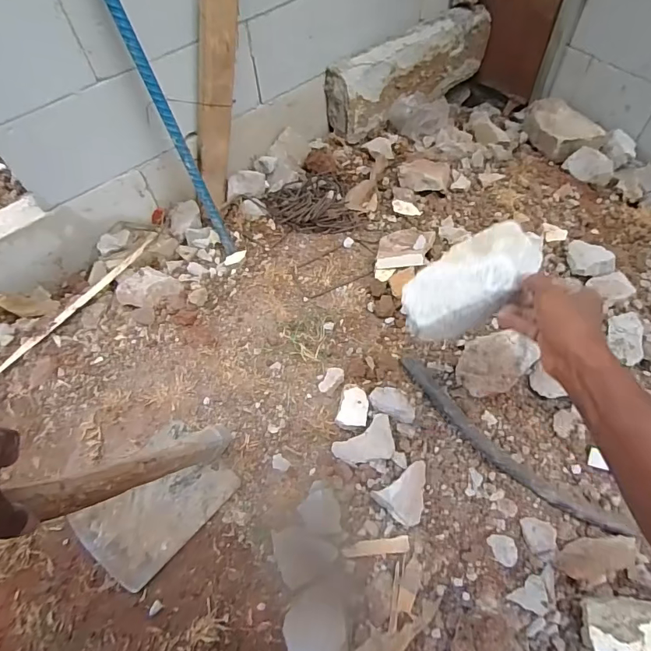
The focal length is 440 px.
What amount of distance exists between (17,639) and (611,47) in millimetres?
1863

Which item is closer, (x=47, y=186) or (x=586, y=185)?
(x=47, y=186)

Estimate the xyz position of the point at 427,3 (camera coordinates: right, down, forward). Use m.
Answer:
(0.313, -0.991, 1.355)

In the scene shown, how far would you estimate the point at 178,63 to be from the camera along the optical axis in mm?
987

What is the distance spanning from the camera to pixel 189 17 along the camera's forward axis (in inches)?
37.21

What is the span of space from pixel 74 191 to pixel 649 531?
1180mm

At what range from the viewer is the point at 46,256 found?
3.586 ft

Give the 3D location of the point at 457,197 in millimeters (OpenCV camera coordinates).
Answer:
(348, -338, 1161)

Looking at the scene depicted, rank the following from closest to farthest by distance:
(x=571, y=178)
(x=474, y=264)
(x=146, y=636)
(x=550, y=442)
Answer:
(x=474, y=264) → (x=146, y=636) → (x=550, y=442) → (x=571, y=178)

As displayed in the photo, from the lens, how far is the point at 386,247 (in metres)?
1.019

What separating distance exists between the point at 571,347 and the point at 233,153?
1.072m

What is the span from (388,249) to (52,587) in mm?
900

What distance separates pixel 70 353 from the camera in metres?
0.989

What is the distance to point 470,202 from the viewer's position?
1.151m

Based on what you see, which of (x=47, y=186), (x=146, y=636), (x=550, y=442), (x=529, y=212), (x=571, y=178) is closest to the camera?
(x=146, y=636)

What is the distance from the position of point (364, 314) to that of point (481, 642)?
1.987 ft

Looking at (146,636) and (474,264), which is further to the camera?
(146,636)

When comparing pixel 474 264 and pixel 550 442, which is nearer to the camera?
pixel 474 264

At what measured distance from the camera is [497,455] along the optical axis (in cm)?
76.9

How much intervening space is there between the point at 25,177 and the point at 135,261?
10.90 inches

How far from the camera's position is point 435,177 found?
1.137 m

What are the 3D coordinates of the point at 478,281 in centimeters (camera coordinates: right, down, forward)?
(19.4, -5.6, 55.8)

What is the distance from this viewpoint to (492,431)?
0.825 m
